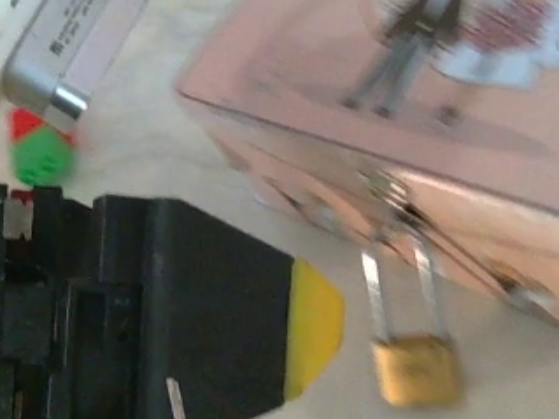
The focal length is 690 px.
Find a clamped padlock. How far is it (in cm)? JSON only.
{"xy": [417, 365], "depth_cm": 26.2}
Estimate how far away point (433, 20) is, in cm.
26.0
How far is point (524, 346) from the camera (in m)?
0.27
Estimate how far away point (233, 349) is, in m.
0.16
